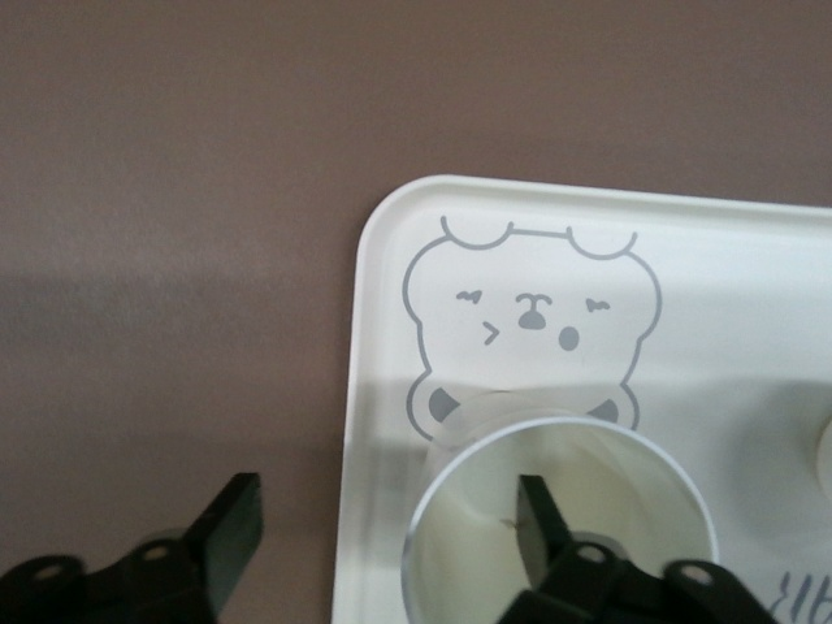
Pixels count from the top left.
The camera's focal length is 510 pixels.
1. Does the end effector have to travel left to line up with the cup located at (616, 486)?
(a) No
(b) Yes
a
